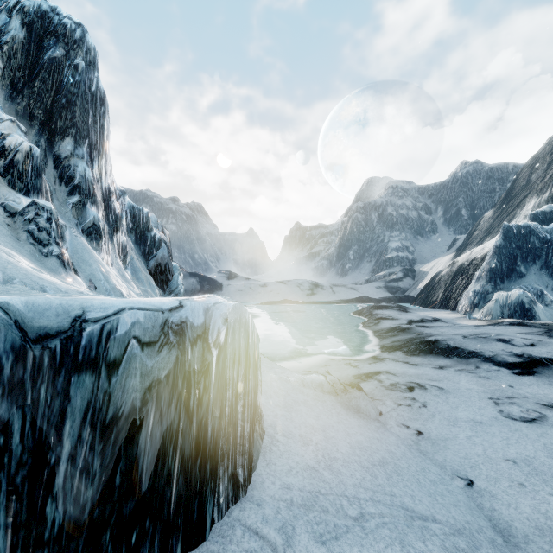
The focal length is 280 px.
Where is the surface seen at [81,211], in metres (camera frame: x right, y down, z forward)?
(-4.00, -1.34, 5.68)

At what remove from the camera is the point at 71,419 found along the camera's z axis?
1130 mm

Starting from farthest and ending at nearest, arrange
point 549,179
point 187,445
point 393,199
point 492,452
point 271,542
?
1. point 393,199
2. point 549,179
3. point 492,452
4. point 271,542
5. point 187,445

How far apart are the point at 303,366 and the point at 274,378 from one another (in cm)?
438

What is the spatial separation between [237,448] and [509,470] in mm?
4558

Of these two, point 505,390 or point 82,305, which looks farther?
point 505,390

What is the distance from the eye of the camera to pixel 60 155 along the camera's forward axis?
5820 mm

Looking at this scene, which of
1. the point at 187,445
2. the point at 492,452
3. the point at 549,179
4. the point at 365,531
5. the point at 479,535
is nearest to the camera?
the point at 187,445

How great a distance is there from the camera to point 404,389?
692 cm

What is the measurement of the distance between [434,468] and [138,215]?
9.54 metres

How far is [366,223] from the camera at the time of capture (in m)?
68.4

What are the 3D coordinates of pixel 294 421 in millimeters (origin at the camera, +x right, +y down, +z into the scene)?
(263, 2147, 4102)

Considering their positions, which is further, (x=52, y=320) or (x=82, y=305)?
(x=82, y=305)

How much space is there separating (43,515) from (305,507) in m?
1.97

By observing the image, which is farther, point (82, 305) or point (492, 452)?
point (492, 452)

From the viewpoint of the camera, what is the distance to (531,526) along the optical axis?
3.11 meters

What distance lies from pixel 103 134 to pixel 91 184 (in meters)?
1.89

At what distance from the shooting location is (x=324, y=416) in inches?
187

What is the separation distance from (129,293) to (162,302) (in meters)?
4.35

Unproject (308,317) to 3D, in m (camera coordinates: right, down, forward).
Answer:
(2.82, 3.58, 24.09)

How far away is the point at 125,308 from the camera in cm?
139

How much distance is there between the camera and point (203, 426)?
160 cm

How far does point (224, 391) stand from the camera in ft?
5.83
